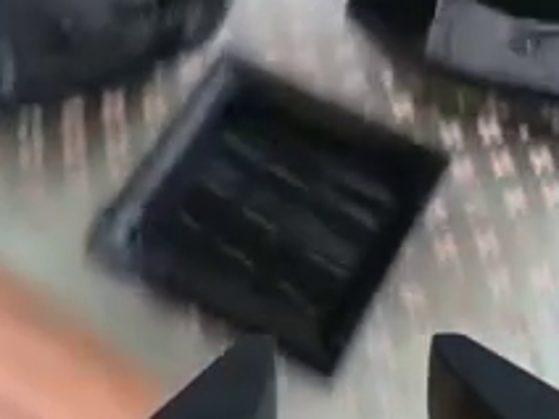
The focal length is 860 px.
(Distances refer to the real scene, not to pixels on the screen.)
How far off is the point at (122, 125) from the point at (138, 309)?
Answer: 2.1 in
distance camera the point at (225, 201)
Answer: 8.3 in
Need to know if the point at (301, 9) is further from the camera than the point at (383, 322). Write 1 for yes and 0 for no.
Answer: 1
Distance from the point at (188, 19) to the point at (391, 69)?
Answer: 2.4 in
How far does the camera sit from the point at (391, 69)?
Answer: 9.6 in
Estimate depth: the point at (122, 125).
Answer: 9.0 in
